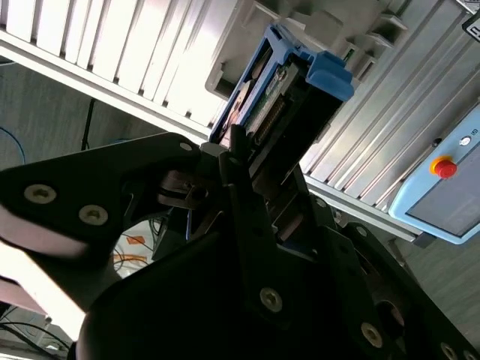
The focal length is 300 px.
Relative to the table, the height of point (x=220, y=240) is 40.2 cm.
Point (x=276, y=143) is 35.2 cm above the table.
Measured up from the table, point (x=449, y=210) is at 3.4 cm.
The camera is 46.5 cm above the table.
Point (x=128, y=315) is 43.1 cm above the table.
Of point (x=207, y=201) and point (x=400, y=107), point (x=400, y=107) is lower.
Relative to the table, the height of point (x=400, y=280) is 39.8 cm.
